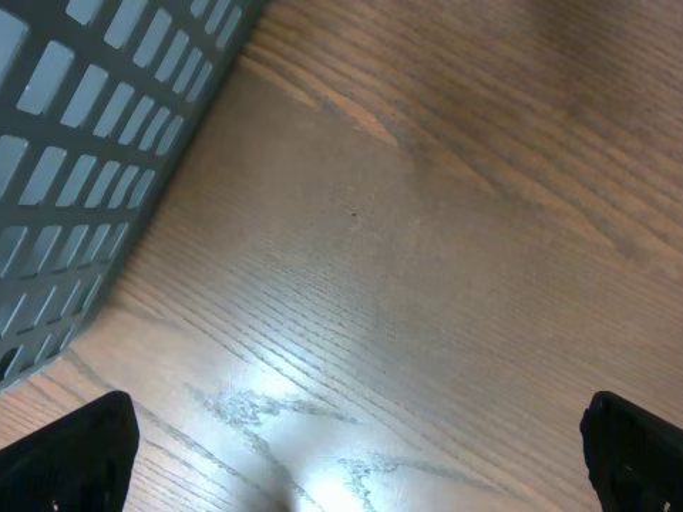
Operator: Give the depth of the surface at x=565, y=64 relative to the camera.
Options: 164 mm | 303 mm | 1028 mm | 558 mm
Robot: 303 mm
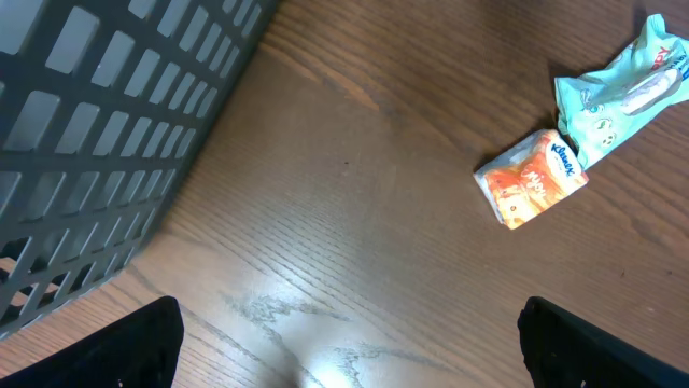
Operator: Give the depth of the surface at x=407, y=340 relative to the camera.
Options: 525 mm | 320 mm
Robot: 320 mm
